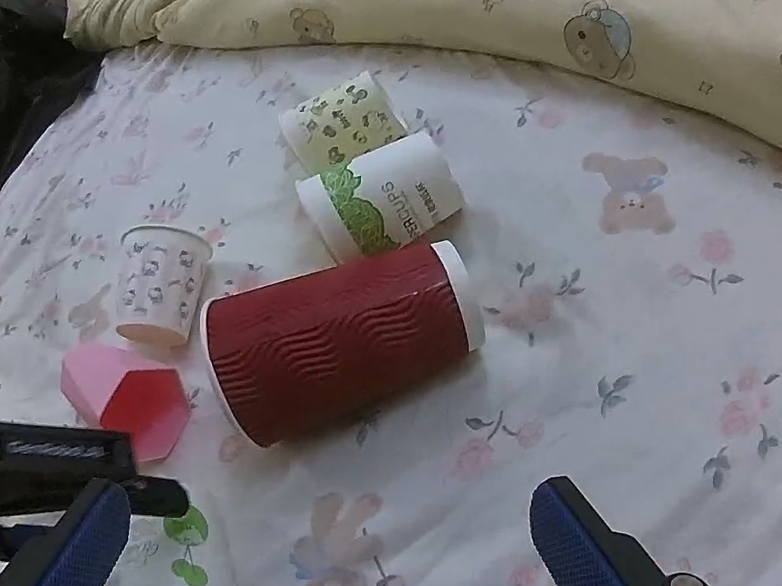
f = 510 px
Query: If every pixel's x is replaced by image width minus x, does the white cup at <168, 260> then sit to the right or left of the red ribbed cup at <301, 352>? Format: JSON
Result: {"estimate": "right"}
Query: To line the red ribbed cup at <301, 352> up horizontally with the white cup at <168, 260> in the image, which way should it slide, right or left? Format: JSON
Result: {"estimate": "left"}
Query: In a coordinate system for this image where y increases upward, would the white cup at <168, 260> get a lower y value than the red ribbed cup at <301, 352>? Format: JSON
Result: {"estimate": "no"}
